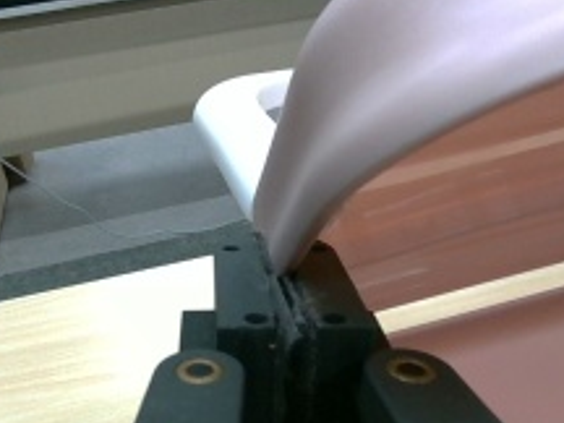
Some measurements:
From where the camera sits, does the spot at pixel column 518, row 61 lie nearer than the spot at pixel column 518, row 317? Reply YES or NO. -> YES
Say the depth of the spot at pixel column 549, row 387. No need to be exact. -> 237 mm
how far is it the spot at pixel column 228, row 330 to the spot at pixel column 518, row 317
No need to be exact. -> 179 mm
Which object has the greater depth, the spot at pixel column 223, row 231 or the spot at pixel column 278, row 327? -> the spot at pixel column 223, row 231
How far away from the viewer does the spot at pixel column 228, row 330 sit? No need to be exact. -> 78 mm
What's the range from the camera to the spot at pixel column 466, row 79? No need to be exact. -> 70 mm
